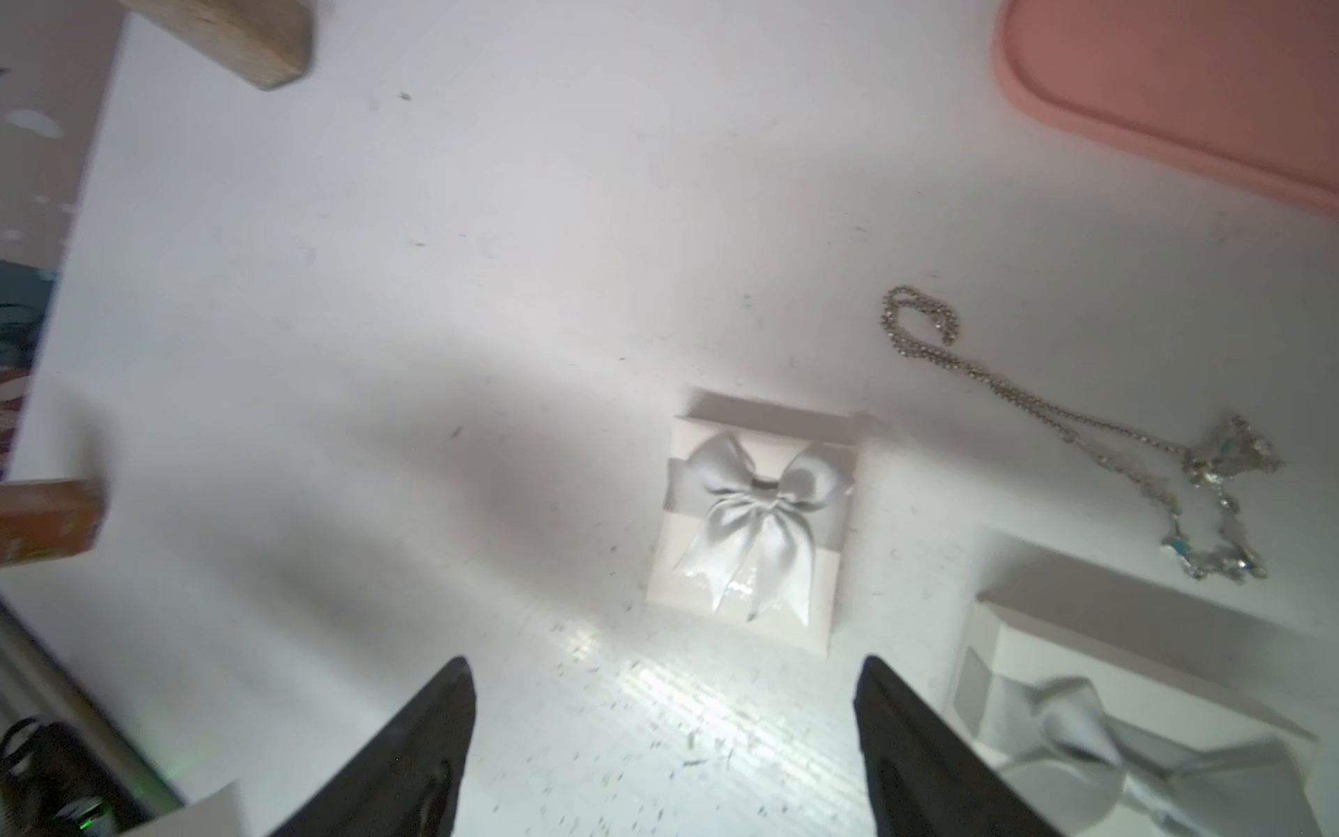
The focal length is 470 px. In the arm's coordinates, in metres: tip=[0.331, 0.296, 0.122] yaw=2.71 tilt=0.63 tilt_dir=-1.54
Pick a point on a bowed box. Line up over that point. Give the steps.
Bowed box: pixel (754, 529)
Going straight down, the gripper lands at: (742, 577)
Error right in the picture ~ 0.005 m
Error up in the picture ~ 0.018 m
Picture right, in the arm's axes = (cos(yaw), sin(yaw)) = (cos(2.71), sin(2.71)) = (-0.908, 0.418)
Picture up, in the arm's axes = (-sin(yaw), cos(yaw)) = (-0.418, -0.908)
Move = error right * picture right + error up * picture up = 0.005 * (-0.908, 0.418) + 0.018 * (-0.418, -0.908) = (-0.012, -0.014) m
Target = tip + move = (0.331, 0.296) + (-0.012, -0.014) = (0.319, 0.282) m
Length of the move = sqrt((-0.012)**2 + (-0.014)**2) = 0.018 m
Lined up before the move (within 0.02 m)? 0.018 < 0.02, so yes
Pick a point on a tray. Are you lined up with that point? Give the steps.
Tray: pixel (1194, 95)
Going straight down, the gripper lands at: (742, 577)
Error right in the picture ~ 0.155 m
Error up in the picture ~ 0.158 m
Picture right, in the arm's axes = (cos(yaw), sin(yaw)) = (cos(2.71), sin(2.71)) = (-0.908, 0.418)
Picture up, in the arm's axes = (-sin(yaw), cos(yaw)) = (-0.418, -0.908)
Move = error right * picture right + error up * picture up = 0.155 * (-0.908, 0.418) + 0.158 * (-0.418, -0.908) = (-0.207, -0.079) m
Target = tip + move = (0.331, 0.296) + (-0.207, -0.079) = (0.124, 0.217) m
Length of the move = sqrt((-0.207)**2 + (-0.079)**2) = 0.222 m
Lined up (within 0.02 m)? 0.222 >= 0.02, so no
